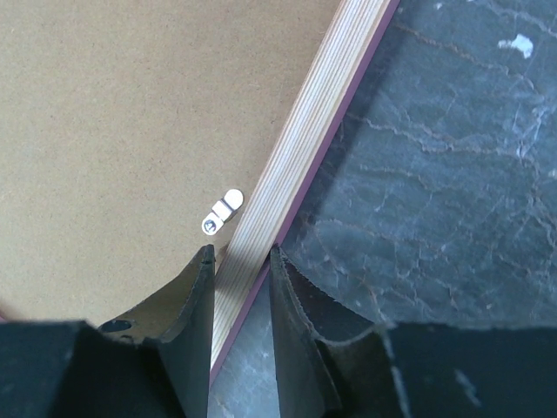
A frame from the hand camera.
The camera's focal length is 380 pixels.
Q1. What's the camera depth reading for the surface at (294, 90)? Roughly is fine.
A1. 0.15 m.

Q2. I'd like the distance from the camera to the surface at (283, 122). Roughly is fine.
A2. 0.15 m.

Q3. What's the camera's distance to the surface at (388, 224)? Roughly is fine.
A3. 0.15 m.

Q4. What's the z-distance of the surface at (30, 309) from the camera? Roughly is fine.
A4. 0.19 m.

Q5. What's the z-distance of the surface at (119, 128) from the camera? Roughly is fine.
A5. 0.17 m.

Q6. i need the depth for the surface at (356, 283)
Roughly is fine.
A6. 0.15 m.

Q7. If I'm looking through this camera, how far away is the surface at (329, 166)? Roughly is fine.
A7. 0.15 m.

